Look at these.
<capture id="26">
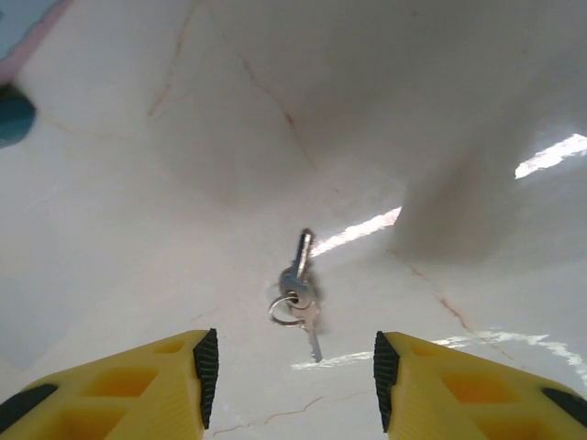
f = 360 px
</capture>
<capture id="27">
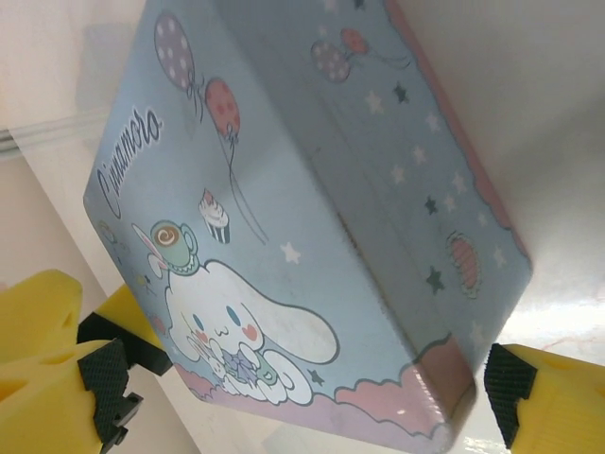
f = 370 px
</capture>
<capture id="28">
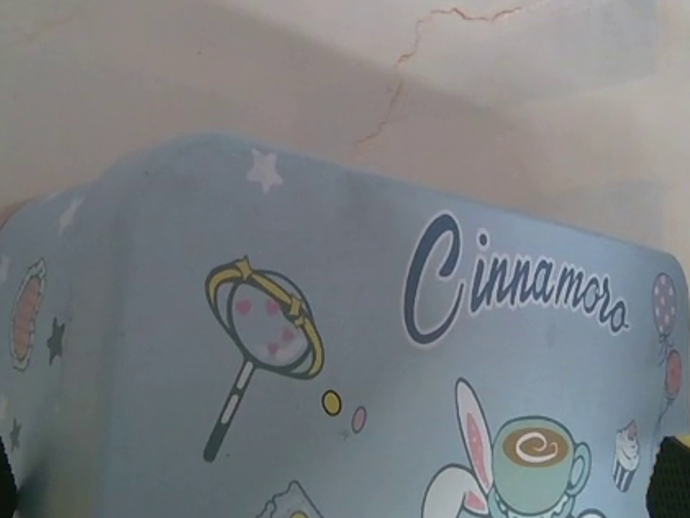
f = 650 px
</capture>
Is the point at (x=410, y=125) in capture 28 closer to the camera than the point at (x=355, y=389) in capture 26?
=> no
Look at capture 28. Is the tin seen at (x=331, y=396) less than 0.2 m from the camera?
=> yes
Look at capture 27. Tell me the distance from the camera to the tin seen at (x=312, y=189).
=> 0.078 m
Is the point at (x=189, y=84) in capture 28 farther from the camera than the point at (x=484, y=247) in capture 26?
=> yes
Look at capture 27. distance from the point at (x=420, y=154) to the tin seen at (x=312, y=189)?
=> 0.040 m
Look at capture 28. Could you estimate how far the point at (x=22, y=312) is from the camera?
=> 0.108 m
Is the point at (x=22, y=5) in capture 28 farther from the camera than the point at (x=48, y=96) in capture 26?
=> yes
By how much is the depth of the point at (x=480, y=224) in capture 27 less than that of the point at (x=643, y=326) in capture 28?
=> 0.058 m
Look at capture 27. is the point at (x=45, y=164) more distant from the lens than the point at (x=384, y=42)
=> yes
